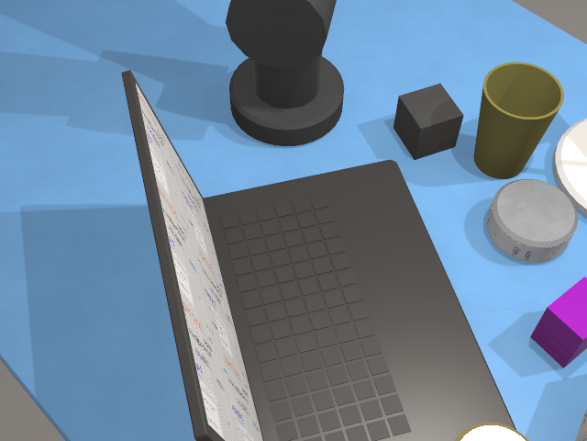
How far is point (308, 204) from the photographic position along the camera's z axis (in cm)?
80.2

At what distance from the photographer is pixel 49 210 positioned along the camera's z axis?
31.89 inches

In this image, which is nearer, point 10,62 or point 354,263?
point 354,263

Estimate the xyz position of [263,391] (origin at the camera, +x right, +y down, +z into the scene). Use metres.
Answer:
(-0.026, 0.151, 0.684)

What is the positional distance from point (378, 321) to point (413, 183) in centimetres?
18.1

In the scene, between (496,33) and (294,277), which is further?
(496,33)

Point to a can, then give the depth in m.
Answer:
(531, 220), 0.765 m

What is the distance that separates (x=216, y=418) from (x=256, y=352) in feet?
0.66

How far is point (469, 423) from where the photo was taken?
0.67 meters

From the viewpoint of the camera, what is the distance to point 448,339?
71.5 cm

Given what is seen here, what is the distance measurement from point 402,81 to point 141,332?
0.43 meters

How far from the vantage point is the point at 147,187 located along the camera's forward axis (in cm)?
57.4

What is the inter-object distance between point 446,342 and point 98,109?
1.552 ft

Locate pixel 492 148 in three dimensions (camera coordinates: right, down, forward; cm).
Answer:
(20.7, -7.5, 80.2)

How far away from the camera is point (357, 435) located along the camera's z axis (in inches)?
26.02

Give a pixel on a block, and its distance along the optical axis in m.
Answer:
[564, 325], 0.677 m

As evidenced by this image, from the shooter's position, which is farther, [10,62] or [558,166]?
[10,62]

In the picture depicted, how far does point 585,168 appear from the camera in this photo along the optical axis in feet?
2.71

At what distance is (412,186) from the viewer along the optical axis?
83.4cm
